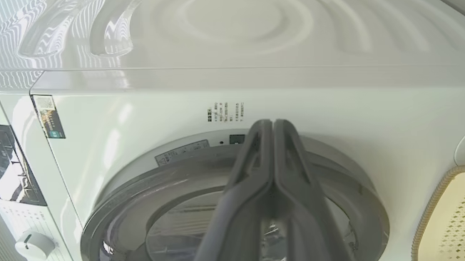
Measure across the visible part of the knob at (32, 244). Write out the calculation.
Physical span ≈ 5.7 cm
Edges: (18, 238), (49, 253)
Span in the image = sqrt((49 - 18)^2 + (253 - 238)^2) = 34 px
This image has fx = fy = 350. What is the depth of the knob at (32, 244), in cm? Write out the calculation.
Depth = focal length * physical span / span in the image = 350 * 5.7 / 34 = 58.7 cm
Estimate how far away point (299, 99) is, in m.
0.45
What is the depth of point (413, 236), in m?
0.66
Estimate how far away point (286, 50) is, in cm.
52.5
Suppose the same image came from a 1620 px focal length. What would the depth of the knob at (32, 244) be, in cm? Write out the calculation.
Depth = focal length * physical span / span in the image = 1620 * 5.7 / 34 = 271.6 cm
